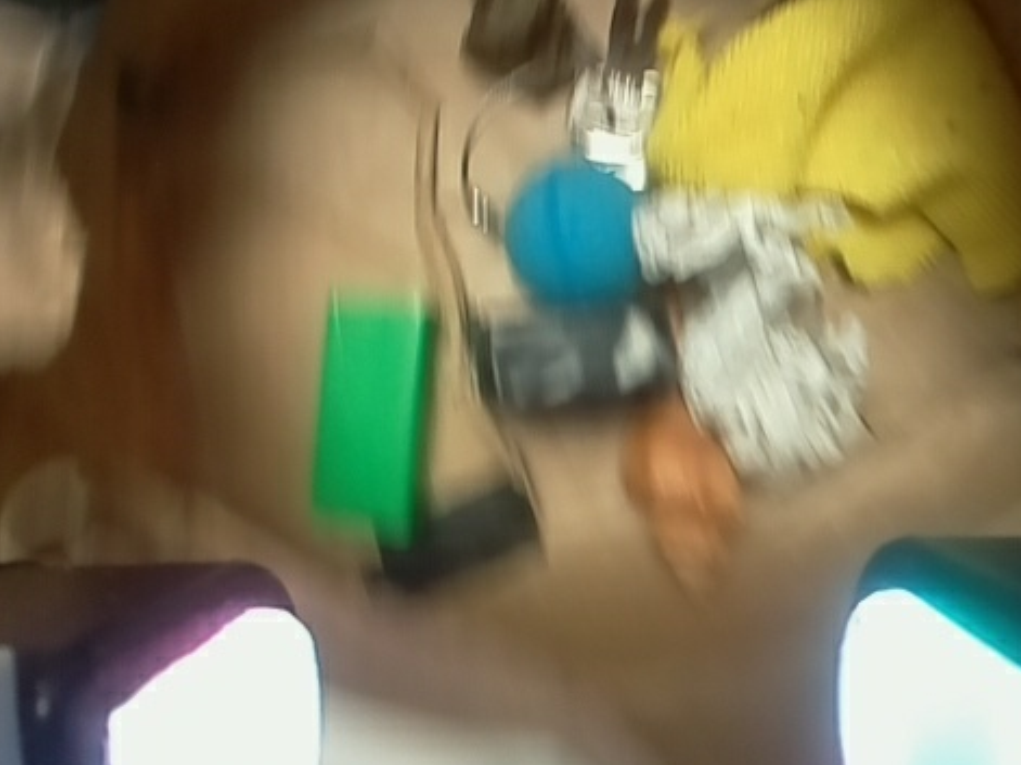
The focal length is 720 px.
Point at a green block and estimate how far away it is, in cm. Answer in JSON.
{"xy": [380, 343], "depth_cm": 20.7}
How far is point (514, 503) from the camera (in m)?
0.211
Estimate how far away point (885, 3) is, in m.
0.185
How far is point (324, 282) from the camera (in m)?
0.226
